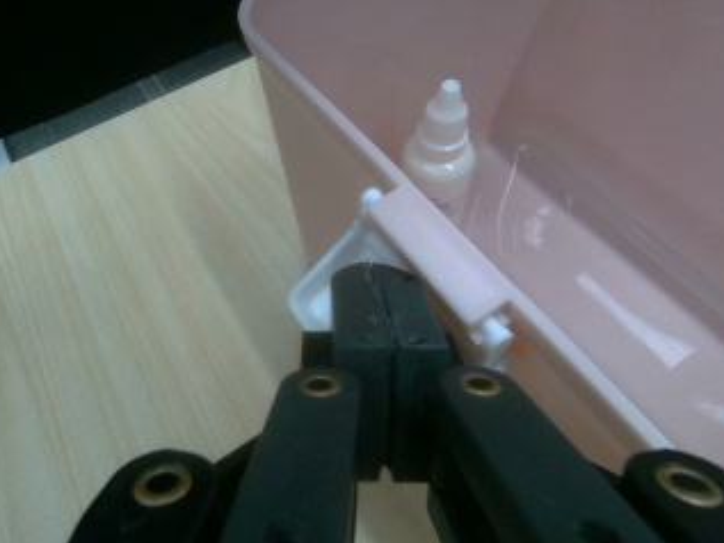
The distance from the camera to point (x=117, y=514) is 0.051 m.
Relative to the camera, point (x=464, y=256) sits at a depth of 0.092 m.
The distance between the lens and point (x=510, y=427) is 0.062 m.
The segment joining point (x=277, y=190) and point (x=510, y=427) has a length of 0.228 m.
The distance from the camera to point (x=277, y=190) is 0.271 m.
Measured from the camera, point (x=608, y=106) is 0.237 m away.
